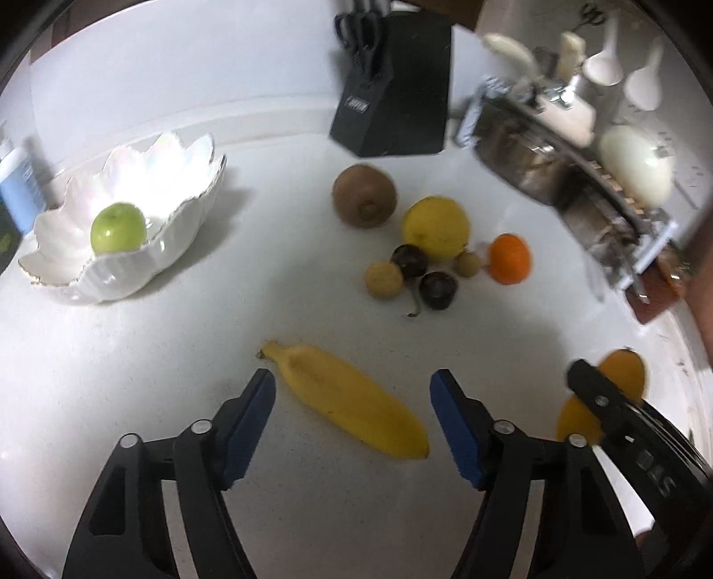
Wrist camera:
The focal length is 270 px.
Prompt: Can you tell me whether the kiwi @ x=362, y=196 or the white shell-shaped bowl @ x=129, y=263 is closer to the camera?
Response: The white shell-shaped bowl is closest.

